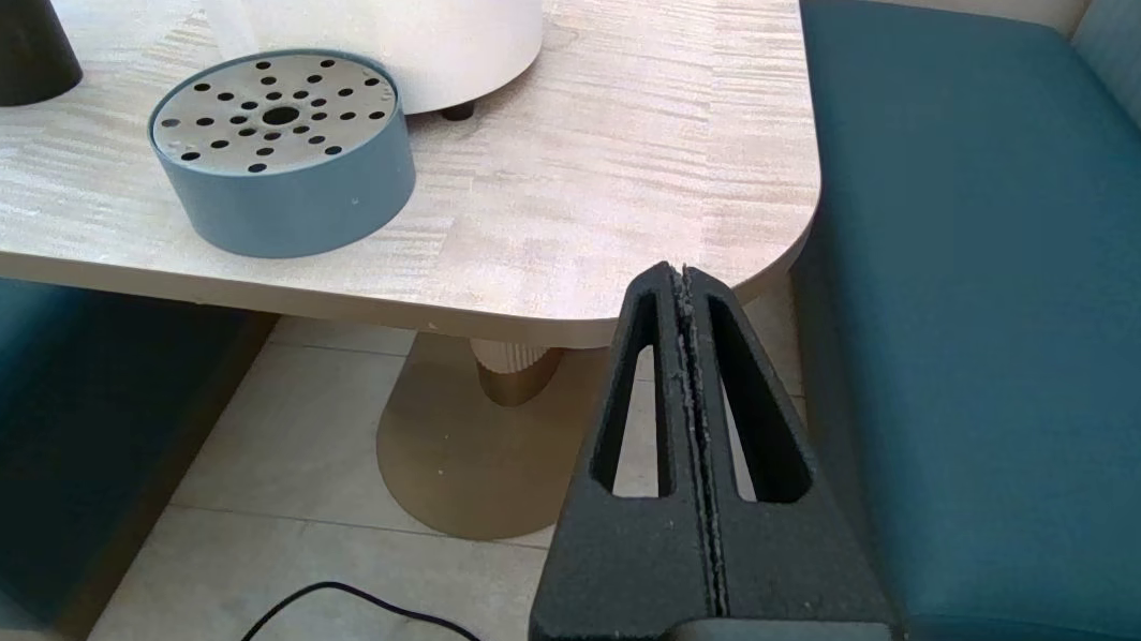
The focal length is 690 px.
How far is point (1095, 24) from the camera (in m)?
1.191
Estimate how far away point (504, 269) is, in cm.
33.3
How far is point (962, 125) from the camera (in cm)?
90.3
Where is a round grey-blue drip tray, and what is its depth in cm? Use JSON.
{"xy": [279, 138], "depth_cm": 32.9}
